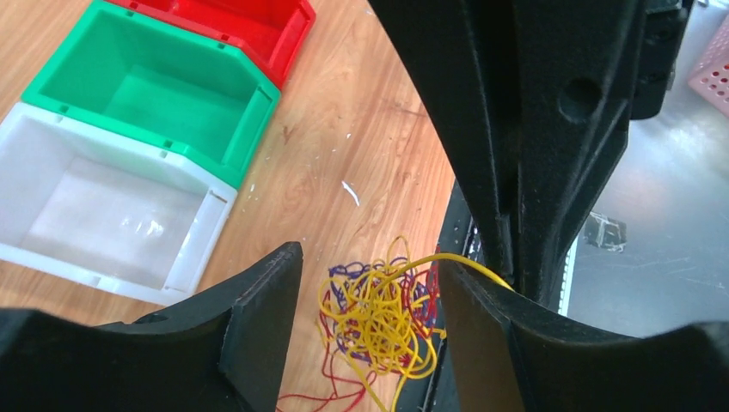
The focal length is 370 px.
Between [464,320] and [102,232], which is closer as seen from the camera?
[464,320]

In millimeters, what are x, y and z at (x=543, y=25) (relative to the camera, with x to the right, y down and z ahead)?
(33, -36, 71)

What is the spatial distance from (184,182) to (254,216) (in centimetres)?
7.4

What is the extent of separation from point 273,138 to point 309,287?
17.2 cm

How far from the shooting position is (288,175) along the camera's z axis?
410 mm

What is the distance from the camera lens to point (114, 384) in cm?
4.7

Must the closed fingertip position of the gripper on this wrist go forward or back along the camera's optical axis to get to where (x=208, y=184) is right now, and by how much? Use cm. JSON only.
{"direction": "forward", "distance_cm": 18.9}

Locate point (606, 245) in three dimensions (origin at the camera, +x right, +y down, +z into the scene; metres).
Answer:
(0.292, 0.044, 0.456)

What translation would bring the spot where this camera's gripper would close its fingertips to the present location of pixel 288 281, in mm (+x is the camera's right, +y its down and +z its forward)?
(-28, 7, -20)

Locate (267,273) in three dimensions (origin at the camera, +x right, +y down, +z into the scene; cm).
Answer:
(-3.1, 1.9, 11.1)

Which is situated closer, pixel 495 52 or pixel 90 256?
pixel 495 52

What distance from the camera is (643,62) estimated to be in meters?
0.10

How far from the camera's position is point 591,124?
3.16 inches

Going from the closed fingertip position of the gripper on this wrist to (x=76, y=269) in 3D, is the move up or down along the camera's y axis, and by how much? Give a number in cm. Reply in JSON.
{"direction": "down", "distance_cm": 2.7}

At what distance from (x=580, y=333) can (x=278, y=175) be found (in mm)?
372

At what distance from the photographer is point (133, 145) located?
1.022 feet

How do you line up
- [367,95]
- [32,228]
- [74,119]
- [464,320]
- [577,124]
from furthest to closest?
[367,95] > [32,228] > [74,119] > [464,320] > [577,124]

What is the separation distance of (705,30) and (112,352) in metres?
0.88

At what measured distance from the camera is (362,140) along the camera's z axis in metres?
0.44

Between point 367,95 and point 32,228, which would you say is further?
point 367,95

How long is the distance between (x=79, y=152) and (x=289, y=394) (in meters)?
0.31

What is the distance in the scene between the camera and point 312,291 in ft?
1.24

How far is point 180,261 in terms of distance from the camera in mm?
322

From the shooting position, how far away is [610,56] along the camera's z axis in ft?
0.23

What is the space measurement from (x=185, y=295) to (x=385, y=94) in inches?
12.52

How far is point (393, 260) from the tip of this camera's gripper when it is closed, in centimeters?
25.8

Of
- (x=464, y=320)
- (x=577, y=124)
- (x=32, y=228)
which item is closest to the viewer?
(x=577, y=124)
